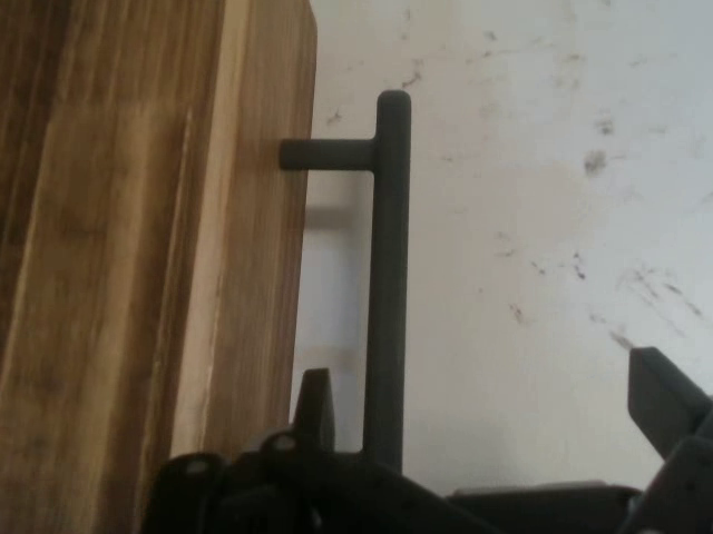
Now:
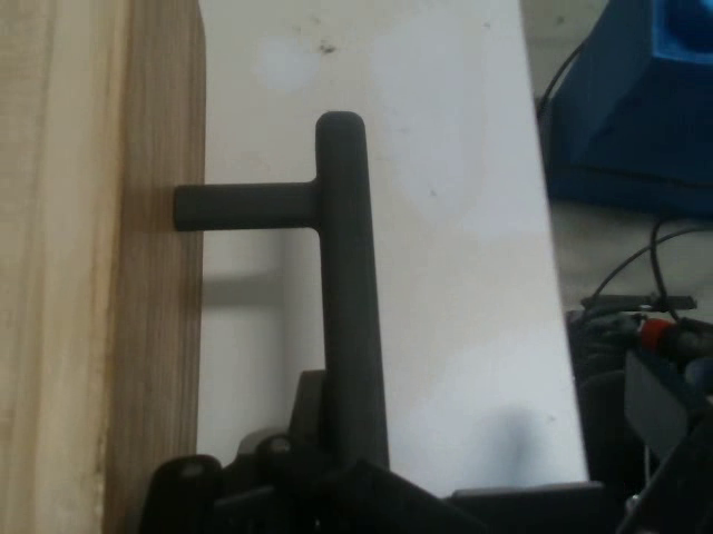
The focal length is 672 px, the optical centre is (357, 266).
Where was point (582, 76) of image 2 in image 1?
out of view
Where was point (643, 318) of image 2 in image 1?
out of view
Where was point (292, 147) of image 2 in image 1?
out of view
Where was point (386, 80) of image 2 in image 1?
out of view
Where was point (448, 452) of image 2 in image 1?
out of view
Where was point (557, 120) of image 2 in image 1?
out of view
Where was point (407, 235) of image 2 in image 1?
out of view
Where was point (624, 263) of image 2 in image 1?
out of view
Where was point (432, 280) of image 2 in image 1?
out of view
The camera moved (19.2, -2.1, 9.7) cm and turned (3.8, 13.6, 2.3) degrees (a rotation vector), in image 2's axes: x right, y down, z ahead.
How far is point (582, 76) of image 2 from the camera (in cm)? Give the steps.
Match in image 1: out of view, so can't triangulate
Depth by eye ≈ 79.5 cm
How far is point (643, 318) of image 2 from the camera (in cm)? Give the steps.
Match in image 1: out of view, so can't triangulate
Depth by eye ≈ 69.7 cm
